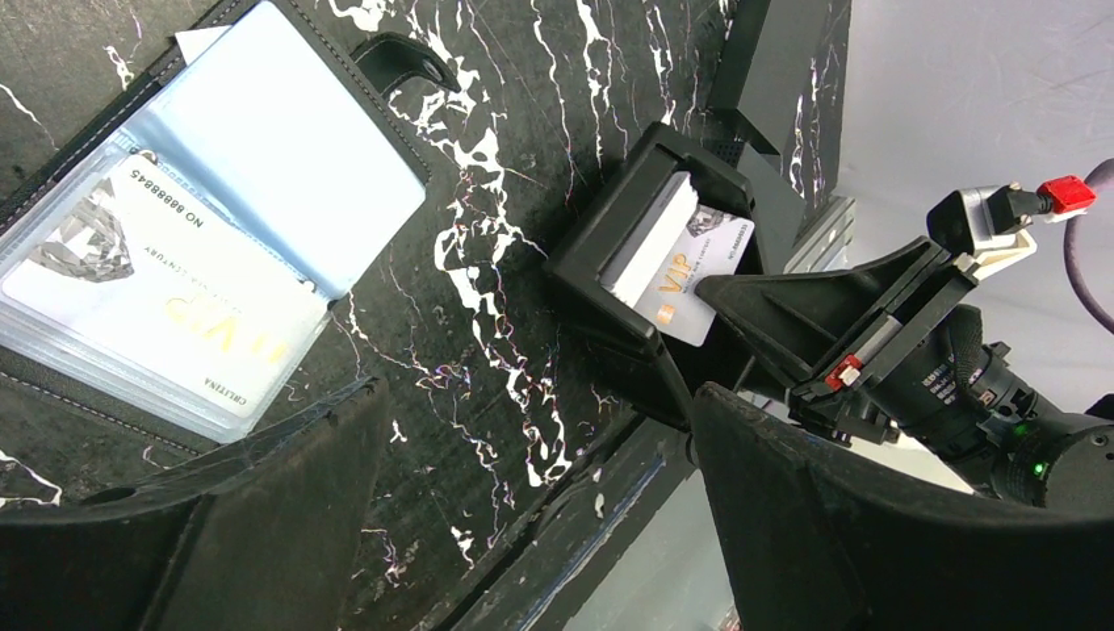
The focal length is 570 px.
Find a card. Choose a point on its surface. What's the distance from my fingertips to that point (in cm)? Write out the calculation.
Where the fingertips would meet: pixel (537, 388), depth ≈ 14.9 cm
Card: pixel (149, 281), depth ≈ 18.2 cm
Ahead = object depth - fingertip depth = 18.2 - 14.9 = 3.3 cm
Right of the fingertips ≈ -12.6 cm
Down from the fingertips ≈ -3.0 cm
Distance = sqrt(ahead^2 + right^2 + down^2) = sqrt(3.3^2 + (-12.6)^2 + (-3.0)^2) = 13.4 cm
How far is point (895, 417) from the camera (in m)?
0.301
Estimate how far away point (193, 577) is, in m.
0.068
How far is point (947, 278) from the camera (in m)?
0.285
